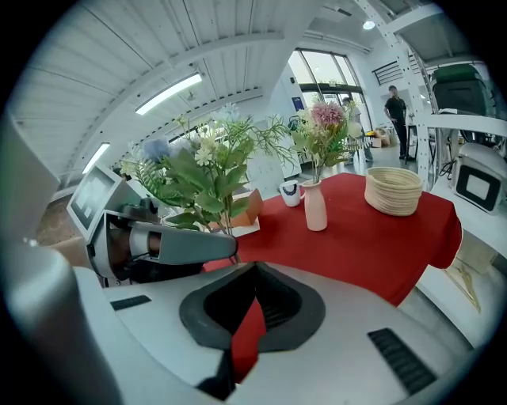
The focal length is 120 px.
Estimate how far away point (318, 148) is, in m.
0.227
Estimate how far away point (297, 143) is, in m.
0.257
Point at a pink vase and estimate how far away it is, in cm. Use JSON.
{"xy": [316, 205], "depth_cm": 27.0}
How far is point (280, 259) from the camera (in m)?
0.249
